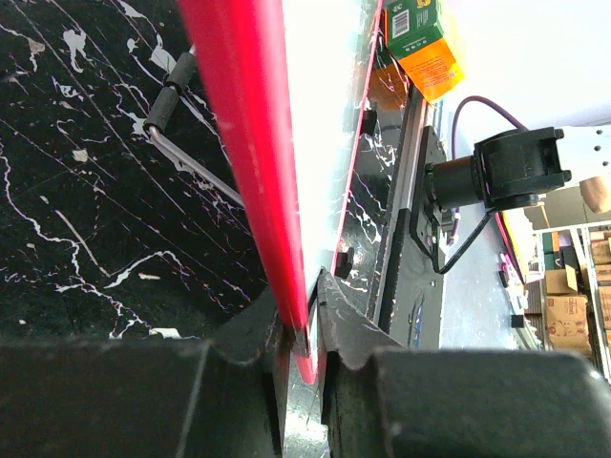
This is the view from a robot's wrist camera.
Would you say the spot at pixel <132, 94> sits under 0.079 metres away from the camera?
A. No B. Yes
A.
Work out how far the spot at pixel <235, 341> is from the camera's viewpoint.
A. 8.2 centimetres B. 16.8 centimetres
A.
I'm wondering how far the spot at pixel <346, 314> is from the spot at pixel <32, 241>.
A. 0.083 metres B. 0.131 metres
B.
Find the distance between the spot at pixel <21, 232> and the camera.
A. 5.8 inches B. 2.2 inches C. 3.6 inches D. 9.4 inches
A.
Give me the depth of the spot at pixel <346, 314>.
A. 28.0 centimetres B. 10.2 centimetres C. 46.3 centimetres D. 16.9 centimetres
B.
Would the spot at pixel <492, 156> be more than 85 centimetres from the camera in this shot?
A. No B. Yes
A.
